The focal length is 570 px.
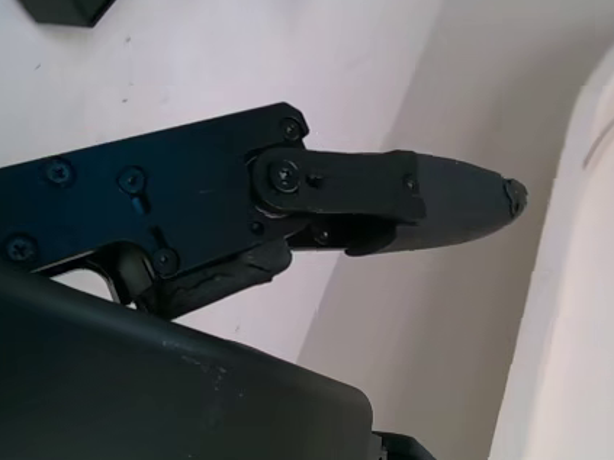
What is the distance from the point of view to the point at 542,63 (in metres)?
1.197

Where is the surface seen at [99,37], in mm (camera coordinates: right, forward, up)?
(-117, 330, 109)

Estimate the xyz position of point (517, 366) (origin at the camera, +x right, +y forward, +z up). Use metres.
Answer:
(0.294, 0.778, -0.190)

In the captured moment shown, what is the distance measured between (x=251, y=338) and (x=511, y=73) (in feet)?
2.967

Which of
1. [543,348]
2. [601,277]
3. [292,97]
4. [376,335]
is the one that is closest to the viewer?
[292,97]

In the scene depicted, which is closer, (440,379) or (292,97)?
(292,97)

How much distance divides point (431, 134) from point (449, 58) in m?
0.200

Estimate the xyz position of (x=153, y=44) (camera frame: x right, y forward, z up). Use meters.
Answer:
(-0.098, 0.371, 0.118)

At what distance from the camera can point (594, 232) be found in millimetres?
984

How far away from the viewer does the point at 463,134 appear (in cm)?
119.7

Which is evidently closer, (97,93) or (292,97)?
(97,93)

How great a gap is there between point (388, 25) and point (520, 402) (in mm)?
535

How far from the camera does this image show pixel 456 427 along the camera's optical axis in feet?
3.112

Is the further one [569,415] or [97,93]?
[569,415]

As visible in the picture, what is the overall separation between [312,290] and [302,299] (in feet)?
0.080

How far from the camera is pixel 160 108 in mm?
389

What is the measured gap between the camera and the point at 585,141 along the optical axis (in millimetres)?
870

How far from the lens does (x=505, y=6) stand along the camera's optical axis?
50.80 inches

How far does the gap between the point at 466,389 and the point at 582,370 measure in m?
0.192

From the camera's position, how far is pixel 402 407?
99.7 centimetres

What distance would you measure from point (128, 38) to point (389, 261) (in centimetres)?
84.4

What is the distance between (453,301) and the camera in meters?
1.052

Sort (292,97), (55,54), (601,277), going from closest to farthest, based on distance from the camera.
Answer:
1. (55,54)
2. (292,97)
3. (601,277)
